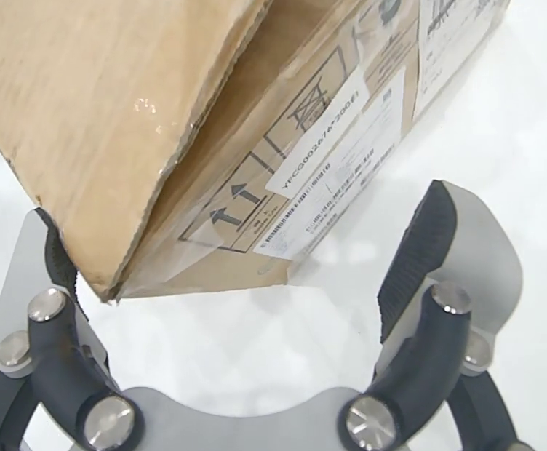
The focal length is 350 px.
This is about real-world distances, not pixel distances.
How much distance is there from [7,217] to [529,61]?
467mm

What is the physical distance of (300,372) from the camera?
0.792 feet

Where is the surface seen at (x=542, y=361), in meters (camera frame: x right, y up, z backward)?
(0.143, -0.073, -0.201)

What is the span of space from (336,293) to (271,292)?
4.4 centimetres

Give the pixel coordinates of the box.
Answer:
(210, 24)

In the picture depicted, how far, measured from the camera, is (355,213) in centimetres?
23.9

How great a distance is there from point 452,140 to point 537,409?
5.99 inches

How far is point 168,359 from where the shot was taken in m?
0.273

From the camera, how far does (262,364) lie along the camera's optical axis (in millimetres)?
250

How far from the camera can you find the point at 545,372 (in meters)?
0.200

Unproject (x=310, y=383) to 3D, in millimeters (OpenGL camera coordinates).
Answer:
(22, -99, -239)

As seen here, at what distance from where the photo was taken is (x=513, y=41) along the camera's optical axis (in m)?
0.216

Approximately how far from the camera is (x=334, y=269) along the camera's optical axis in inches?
9.45

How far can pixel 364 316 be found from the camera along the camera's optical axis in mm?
232

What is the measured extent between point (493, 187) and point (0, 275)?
0.425m
